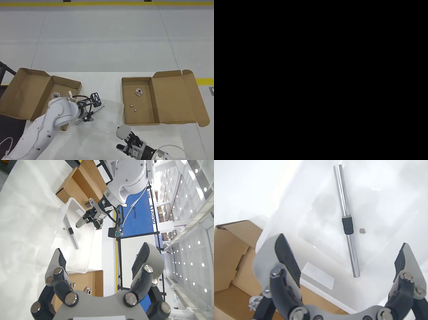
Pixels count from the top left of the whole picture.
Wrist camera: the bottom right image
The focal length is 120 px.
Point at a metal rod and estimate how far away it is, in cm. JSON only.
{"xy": [344, 206], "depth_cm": 21.6}
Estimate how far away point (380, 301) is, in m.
0.296
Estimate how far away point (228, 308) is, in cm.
27.1
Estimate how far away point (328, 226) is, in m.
0.242
